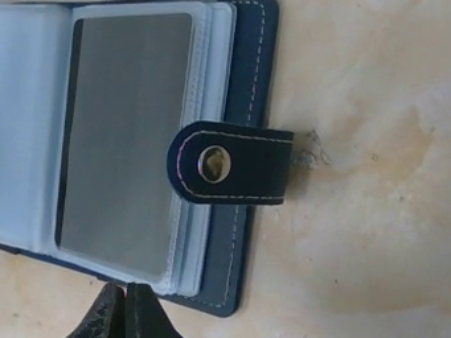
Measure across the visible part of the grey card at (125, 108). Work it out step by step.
Real size ≈ 8.6 cm
Edges: (112, 266), (134, 16)
Size in the image = sqrt((134 - 112)^2 + (266 - 16)^2) = 251 px
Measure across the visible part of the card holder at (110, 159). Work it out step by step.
Real size ≈ 9.7 cm
Edges: (103, 277), (118, 2)
Size in the image = sqrt((118 - 103)^2 + (277 - 2)^2) = 275 px
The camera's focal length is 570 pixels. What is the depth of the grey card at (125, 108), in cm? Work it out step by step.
Depth = focal length * real size / size in the image = 570 * 8.6 / 251 = 19.5 cm
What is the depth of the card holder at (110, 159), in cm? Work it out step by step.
Depth = focal length * real size / size in the image = 570 * 9.7 / 275 = 20.1 cm
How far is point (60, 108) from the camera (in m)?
0.216
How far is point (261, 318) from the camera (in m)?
0.185
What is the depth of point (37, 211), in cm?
22.8
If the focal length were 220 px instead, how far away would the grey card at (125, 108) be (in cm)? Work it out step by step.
Depth = focal length * real size / size in the image = 220 * 8.6 / 251 = 7.5 cm
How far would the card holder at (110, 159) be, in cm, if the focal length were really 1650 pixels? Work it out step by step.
Depth = focal length * real size / size in the image = 1650 * 9.7 / 275 = 58.2 cm
